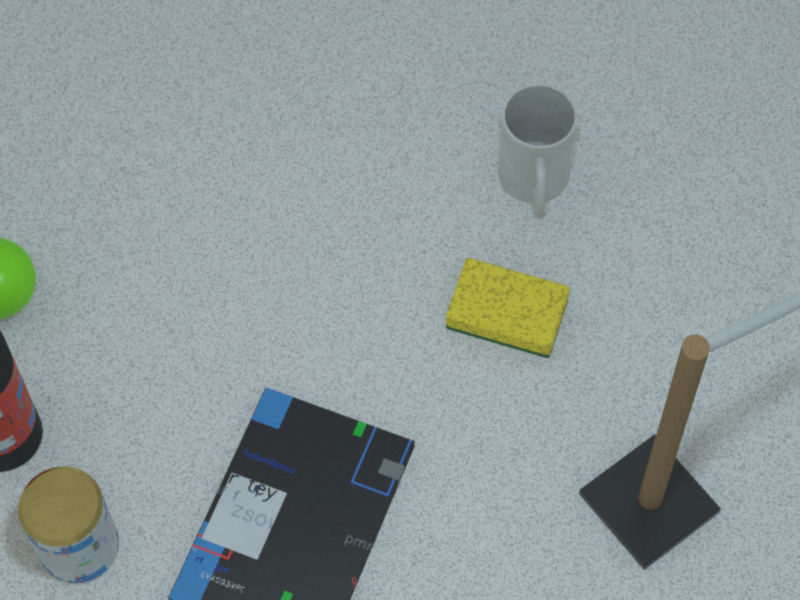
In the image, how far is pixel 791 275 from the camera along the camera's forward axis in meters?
1.913

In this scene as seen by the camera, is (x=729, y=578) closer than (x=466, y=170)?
Yes

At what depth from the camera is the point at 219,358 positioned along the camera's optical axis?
6.163 ft

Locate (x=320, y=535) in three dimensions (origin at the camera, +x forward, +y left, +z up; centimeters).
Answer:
(178.6, 7.3, -21.5)

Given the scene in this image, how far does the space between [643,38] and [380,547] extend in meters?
0.619

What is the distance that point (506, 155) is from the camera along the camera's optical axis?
1899 millimetres

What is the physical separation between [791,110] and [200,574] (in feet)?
2.506

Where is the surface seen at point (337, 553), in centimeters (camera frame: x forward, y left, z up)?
(177.8, 5.7, -23.0)

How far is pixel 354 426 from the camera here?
6.016 ft

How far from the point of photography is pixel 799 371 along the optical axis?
1.867m

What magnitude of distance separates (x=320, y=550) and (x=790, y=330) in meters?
0.502

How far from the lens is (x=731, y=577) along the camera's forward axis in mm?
1777

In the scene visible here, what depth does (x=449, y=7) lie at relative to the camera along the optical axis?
6.748 feet

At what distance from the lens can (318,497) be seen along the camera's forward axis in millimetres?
1802

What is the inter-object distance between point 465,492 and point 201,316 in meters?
0.312

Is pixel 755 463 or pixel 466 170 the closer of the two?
pixel 755 463

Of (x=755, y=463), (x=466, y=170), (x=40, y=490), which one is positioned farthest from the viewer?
(x=466, y=170)
